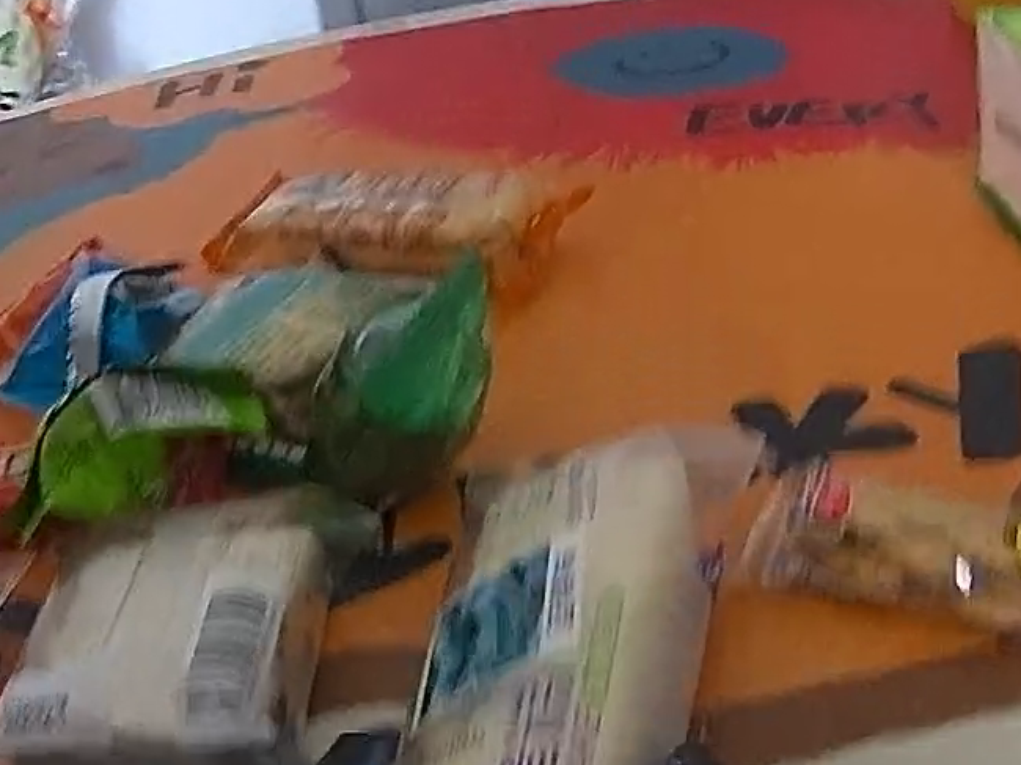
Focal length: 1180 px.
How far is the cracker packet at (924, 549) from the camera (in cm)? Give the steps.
Actual span ≈ 2.1 cm
Opposite edges: (912, 607), (936, 493)
Apparent span = √((936 - 912)² + (607 - 493)²) = 116 px
Distance from the camera = focal length × actual span / apparent span = 1180 × 2.1 / 116 = 21.4 cm
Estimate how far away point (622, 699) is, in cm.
12.6
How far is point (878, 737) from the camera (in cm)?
18.7
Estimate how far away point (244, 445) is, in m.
0.23
